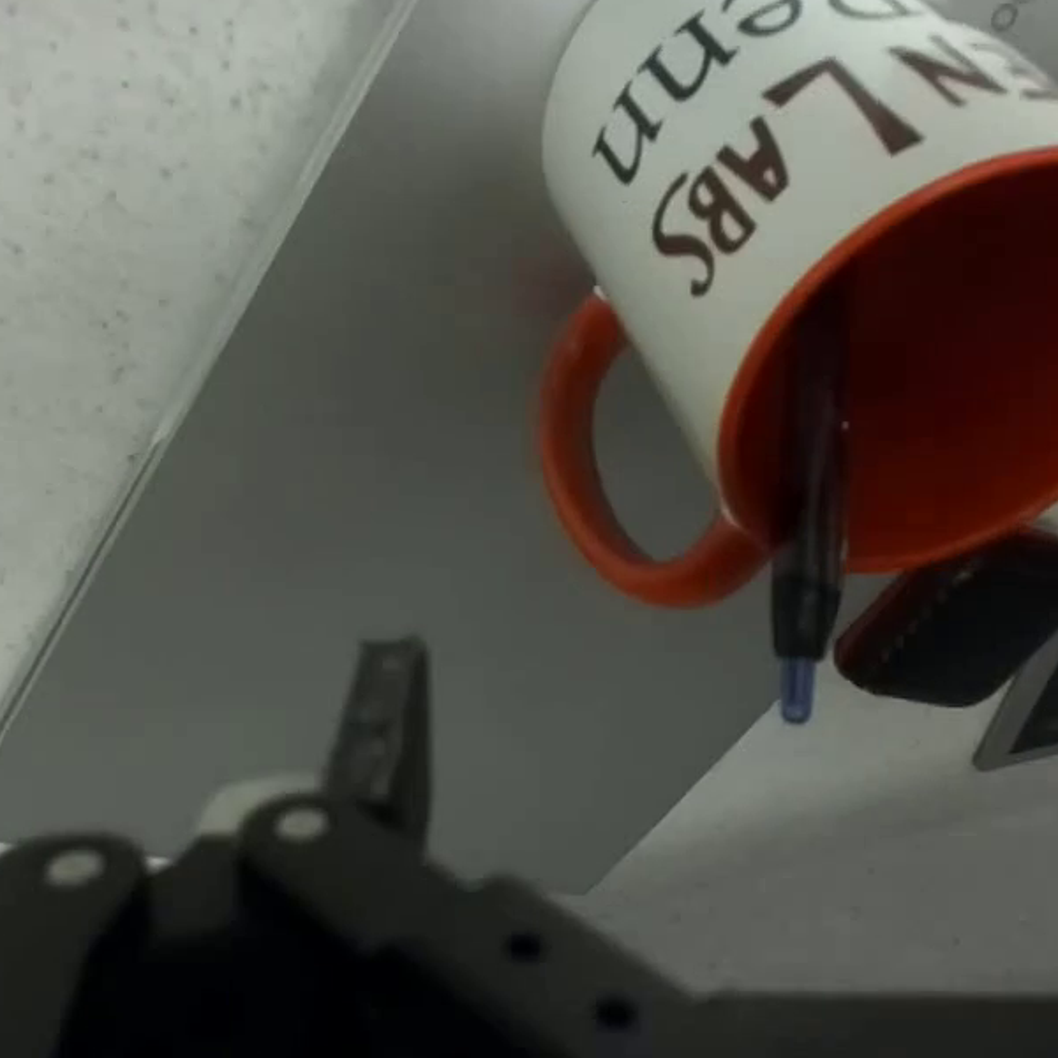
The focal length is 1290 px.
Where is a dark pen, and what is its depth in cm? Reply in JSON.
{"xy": [804, 572], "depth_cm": 21.0}
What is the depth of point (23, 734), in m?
0.342
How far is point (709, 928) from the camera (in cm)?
53.9
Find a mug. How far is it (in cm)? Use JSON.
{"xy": [804, 140], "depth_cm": 19.3}
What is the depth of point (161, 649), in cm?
33.5
